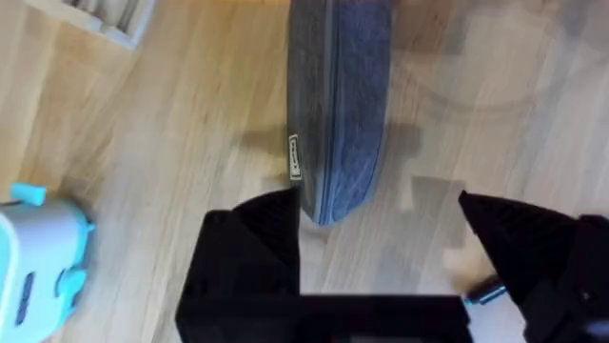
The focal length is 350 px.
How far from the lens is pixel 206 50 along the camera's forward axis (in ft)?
1.093

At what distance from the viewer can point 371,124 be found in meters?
0.257

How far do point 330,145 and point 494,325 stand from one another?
0.777 ft

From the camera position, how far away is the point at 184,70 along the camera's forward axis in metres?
0.336

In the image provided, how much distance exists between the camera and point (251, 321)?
0.105 m

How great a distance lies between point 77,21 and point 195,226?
0.207 meters

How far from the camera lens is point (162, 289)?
0.343 metres

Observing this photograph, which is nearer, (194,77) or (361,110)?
(361,110)

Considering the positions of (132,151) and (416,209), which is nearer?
(416,209)

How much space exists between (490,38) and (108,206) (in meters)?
0.394

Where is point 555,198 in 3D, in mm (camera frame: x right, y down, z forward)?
(227, 21, 310)

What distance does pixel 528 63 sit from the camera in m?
0.307

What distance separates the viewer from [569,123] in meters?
0.306

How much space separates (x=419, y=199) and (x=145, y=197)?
264 millimetres

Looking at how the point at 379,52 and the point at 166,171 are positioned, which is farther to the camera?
the point at 166,171

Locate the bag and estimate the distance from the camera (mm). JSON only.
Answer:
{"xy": [343, 105], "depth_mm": 229}

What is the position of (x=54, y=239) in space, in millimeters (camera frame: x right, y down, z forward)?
(-206, 54, 289)

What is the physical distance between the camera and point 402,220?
322 millimetres
